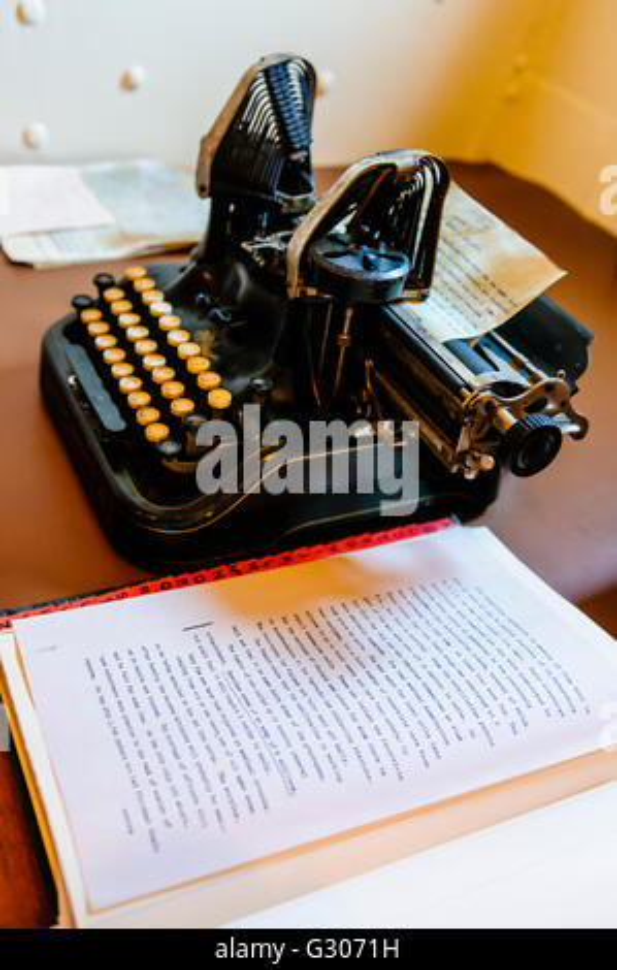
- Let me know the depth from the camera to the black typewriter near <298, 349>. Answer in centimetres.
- 97.0 centimetres
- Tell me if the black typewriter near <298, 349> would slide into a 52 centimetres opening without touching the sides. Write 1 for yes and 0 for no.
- 1
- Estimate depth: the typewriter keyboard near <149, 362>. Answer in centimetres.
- 99.1 centimetres
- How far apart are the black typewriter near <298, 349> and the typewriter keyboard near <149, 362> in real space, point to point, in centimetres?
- 10.8 centimetres
